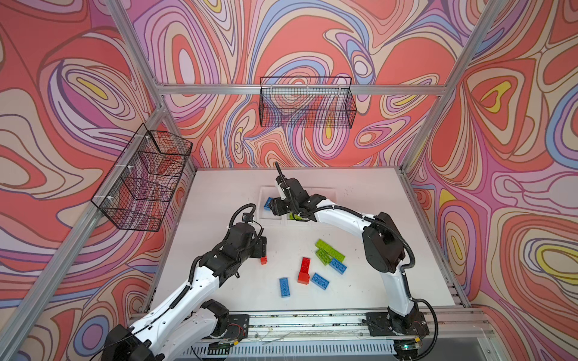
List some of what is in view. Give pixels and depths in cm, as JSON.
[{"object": "aluminium front rail", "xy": [480, 333], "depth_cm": 74.4}, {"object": "blue lego", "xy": [285, 287], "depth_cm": 81.3}, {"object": "green lego long", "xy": [332, 252], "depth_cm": 92.0}, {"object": "blue lego under pile", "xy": [336, 265], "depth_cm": 87.1}, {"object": "blue lego", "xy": [323, 283], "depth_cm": 82.4}, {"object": "green lego pile", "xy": [325, 258], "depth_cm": 88.8}]
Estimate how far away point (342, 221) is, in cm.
60.3
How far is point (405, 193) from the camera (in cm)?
114.8
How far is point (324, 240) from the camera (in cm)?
97.0
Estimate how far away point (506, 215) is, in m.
0.682
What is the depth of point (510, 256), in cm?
67.4
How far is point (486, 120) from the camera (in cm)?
75.4
